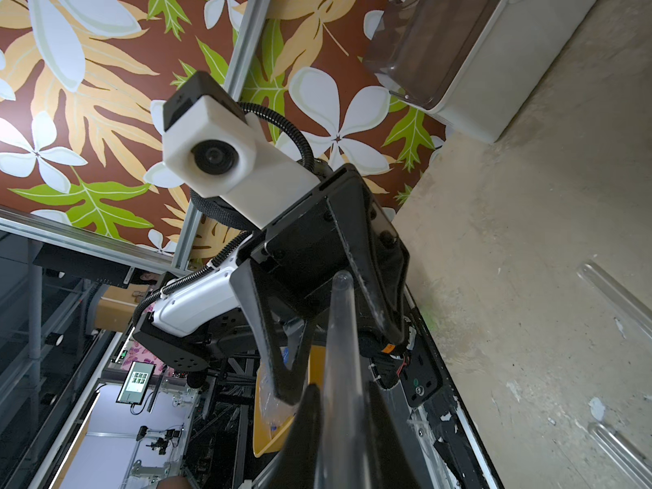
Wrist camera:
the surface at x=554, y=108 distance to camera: 0.359 metres
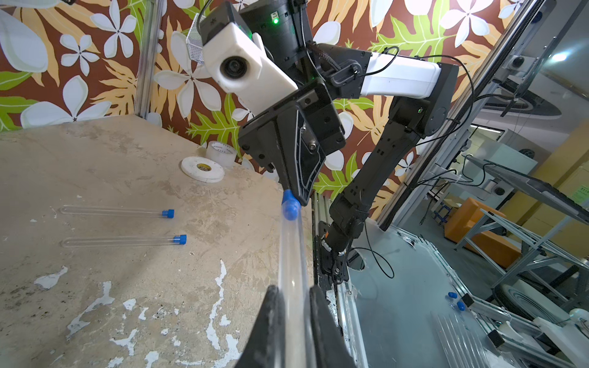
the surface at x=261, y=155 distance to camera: 0.234 metres
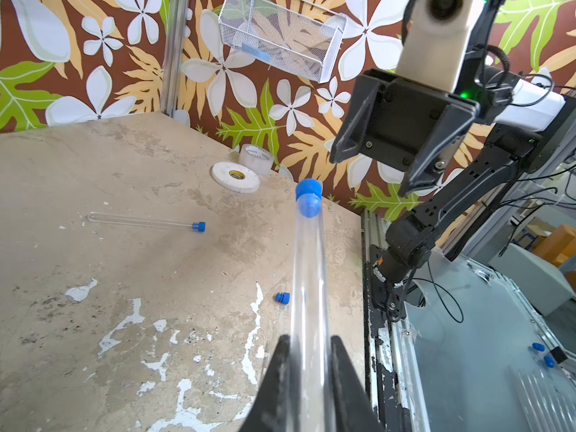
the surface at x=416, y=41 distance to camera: 0.175 metres
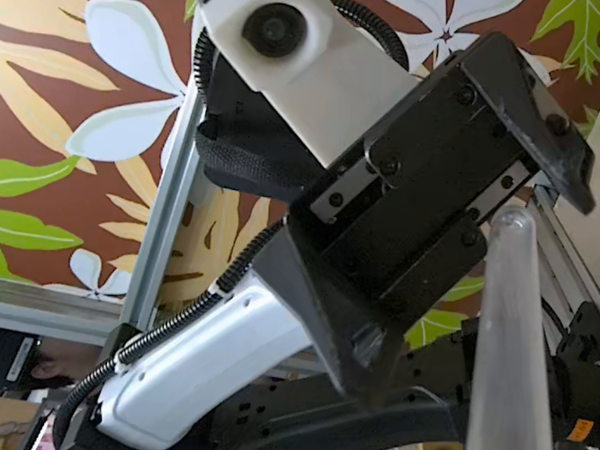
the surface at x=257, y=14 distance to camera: 0.208 metres
